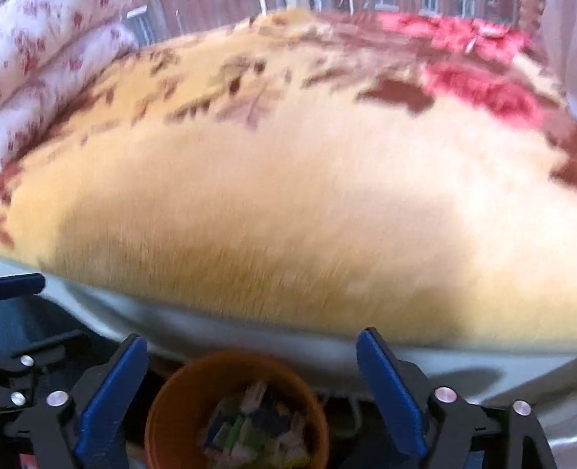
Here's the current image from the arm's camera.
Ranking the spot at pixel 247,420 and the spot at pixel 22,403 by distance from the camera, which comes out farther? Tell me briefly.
The spot at pixel 247,420.
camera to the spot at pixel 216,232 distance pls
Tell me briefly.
The spot at pixel 216,232 sits about 17.7 cm away.
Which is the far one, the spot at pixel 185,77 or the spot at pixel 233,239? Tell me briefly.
The spot at pixel 185,77.
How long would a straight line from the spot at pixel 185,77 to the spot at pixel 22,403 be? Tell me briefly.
It's about 45.2 cm.
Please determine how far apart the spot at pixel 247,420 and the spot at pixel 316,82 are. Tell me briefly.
Just about 48.0 cm.
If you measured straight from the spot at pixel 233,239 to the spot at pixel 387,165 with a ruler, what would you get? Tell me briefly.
That's roughly 12.0 cm.
